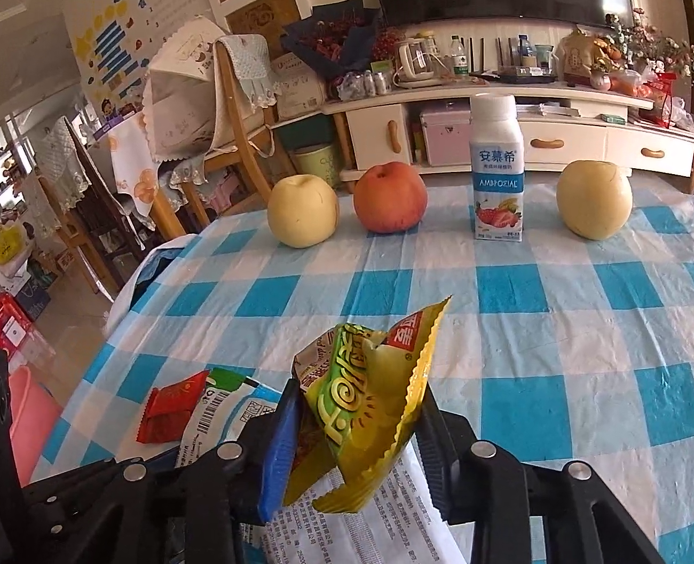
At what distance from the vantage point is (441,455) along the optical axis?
0.071 metres

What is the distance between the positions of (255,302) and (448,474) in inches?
10.76

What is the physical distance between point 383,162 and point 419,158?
0.159 m

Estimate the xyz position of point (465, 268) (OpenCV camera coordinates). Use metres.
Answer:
(0.101, -0.012, 0.270)

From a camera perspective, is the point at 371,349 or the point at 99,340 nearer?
the point at 371,349

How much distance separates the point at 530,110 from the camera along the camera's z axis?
1.053 m

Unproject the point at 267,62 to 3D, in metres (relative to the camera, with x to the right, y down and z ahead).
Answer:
(-0.377, -1.024, 1.248)

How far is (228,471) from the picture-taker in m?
0.066

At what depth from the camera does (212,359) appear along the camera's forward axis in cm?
26.6

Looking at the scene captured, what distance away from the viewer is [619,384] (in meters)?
0.147

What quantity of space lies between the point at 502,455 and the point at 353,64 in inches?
59.44

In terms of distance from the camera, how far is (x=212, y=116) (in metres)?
1.217

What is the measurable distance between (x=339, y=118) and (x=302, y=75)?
324 mm

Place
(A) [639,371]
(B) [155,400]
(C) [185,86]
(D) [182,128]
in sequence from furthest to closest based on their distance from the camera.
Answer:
(D) [182,128], (C) [185,86], (B) [155,400], (A) [639,371]

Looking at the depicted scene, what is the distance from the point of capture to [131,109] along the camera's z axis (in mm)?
1160

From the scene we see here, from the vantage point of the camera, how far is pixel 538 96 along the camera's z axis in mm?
1038

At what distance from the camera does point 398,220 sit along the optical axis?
31.7 centimetres

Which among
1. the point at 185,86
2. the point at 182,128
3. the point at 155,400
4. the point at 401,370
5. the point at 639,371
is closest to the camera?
the point at 401,370

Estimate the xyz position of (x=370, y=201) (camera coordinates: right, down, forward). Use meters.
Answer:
(0.023, -0.079, 0.315)

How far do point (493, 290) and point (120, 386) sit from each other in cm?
36.7

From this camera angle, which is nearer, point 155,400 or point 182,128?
point 155,400

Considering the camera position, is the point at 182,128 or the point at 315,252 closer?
the point at 315,252

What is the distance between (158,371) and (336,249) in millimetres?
221
